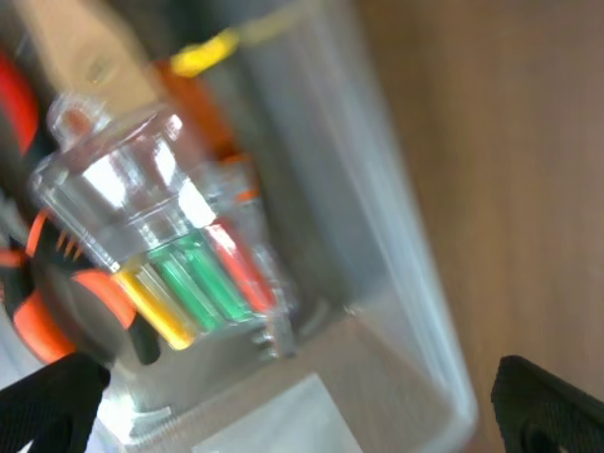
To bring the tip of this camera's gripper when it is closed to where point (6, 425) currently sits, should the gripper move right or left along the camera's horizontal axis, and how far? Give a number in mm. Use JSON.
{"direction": "left", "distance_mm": 47}

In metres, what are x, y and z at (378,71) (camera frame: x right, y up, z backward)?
(0.042, 0.085, -0.224)

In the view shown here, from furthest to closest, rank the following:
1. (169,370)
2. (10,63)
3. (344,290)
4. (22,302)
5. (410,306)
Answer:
1. (410,306)
2. (344,290)
3. (169,370)
4. (22,302)
5. (10,63)

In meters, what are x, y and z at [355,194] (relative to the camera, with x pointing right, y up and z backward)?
(0.031, 0.019, -0.241)

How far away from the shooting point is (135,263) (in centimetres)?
18.7

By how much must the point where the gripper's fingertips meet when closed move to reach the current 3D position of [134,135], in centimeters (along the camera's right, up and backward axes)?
(-7.0, 7.3, -7.7)

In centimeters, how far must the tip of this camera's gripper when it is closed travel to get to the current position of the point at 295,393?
18.9

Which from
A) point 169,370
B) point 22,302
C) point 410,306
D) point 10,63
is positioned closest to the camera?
point 10,63

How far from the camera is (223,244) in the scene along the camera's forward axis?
19.5 cm

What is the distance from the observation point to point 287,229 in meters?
0.233

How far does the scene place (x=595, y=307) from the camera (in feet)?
1.118

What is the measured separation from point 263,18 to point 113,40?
71 mm

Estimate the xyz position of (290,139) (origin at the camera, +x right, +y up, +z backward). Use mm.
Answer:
(-7, 47, -218)

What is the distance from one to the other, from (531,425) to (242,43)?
0.617 ft

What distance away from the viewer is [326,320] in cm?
26.0

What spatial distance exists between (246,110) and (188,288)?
0.306 ft

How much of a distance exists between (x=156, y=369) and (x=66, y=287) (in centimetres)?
6.9

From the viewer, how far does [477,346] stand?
309mm

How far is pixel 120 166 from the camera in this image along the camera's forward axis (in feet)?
0.568

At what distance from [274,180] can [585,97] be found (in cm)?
22.2

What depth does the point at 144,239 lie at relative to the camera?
0.184 meters

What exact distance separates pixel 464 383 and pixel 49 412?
0.309 m

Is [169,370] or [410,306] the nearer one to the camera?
[169,370]

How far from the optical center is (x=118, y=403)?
231 millimetres

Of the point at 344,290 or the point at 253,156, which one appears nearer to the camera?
the point at 253,156

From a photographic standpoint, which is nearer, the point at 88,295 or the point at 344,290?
the point at 88,295

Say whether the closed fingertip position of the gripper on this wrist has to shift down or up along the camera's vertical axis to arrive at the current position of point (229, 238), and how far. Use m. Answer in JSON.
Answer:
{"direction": "up", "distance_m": 0.029}
